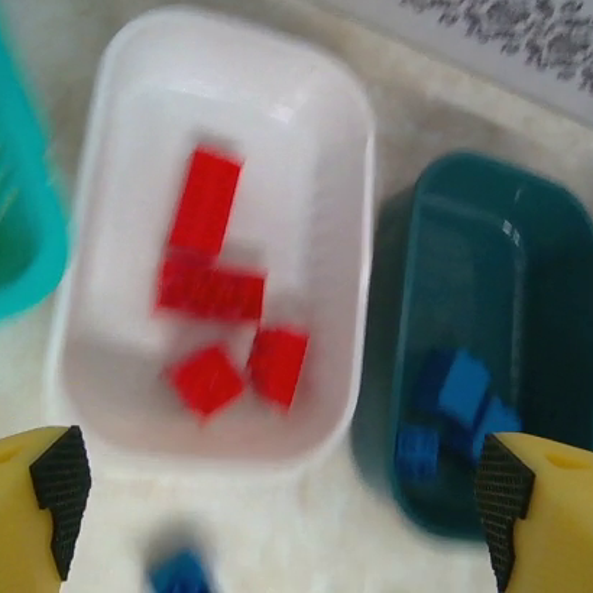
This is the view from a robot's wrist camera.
Query: Hey, in this wrist-cam shot, is the red lego at [206, 203] down or up from the small blue brick at [418, 441]?
Result: Up.
Query: Assuming the small blue brick at [418, 441] does not move, does the gripper need to slide leftward to line up with it?
Result: No.
Query: Horizontal centring check: should the red lego at [206, 203] move left or right, with the camera held still?
Result: Right.
Query: So if the arm pushes the gripper 6 inches forward, do the fingertips end up past the red lego at [206, 203] or not?
Result: No.
